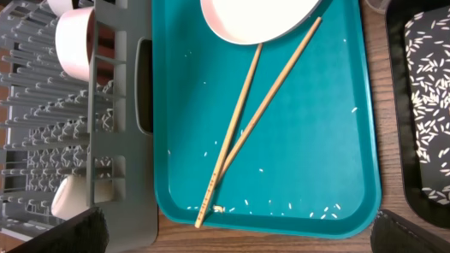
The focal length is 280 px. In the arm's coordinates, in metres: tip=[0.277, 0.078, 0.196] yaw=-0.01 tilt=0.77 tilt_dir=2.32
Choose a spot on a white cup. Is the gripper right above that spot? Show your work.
White cup: pixel (68, 195)
Where the gripper would land: (357, 177)
Offset right in the picture ≈ -0.341 m
Offset up in the picture ≈ -0.036 m
Picture right, in the arm's axes = (cos(yaw), sin(yaw)) = (cos(-0.01), sin(-0.01)) = (1.000, -0.010)
Picture up, in the arm's axes = (-sin(yaw), cos(yaw)) = (0.010, 1.000)
Move = offset right × picture right + offset up × picture up = -0.341 × (1.000, -0.010) + (-0.036) × (0.010, 1.000) = (-0.341, -0.033) m
Target = tip + move = (0.277, 0.078) + (-0.341, -0.033) = (-0.064, 0.045) m
Length of the move = √((-0.341)² + (-0.033)²) = 0.343 m
Lined up (within 0.02 m)? 0.343 ≥ 0.02, so no
